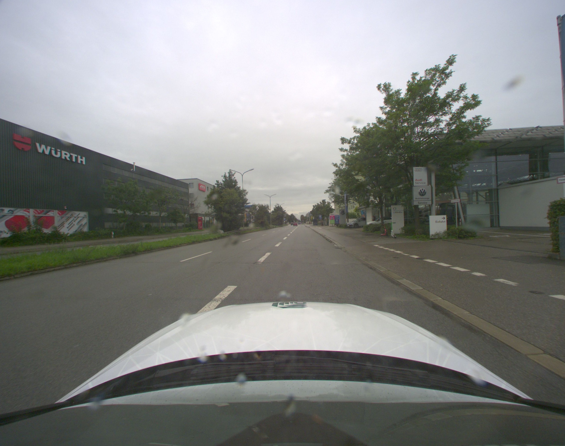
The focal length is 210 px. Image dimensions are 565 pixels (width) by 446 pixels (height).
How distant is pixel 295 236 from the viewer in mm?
23644

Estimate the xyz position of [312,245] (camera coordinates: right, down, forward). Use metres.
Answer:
(1.76, 1.59, 14.15)

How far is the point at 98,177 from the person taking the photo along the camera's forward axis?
31204 millimetres

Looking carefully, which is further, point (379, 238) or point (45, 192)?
point (45, 192)

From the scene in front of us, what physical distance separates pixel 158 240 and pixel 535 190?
2675cm

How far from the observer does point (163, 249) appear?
12.4m

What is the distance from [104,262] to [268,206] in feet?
130

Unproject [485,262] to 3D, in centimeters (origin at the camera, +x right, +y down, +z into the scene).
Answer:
(619, 126, 657)

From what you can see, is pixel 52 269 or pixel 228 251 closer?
pixel 52 269

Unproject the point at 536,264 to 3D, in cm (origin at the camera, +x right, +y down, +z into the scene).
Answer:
(692, 117, 586)

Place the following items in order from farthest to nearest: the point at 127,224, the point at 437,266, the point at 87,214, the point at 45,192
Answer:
the point at 127,224 → the point at 87,214 → the point at 45,192 → the point at 437,266

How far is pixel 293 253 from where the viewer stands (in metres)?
10.5

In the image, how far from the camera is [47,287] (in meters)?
5.02

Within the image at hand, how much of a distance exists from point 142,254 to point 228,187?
18341 millimetres

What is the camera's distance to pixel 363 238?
56.6 feet

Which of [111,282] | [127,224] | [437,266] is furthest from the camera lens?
[127,224]

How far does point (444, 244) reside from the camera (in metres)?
11.0

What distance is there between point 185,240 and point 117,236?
2129cm

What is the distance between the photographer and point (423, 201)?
13.6 m

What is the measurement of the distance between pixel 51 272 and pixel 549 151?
3439 centimetres

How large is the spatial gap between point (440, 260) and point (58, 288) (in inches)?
438

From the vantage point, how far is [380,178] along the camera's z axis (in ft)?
67.4

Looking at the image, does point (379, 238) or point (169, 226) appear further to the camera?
point (169, 226)
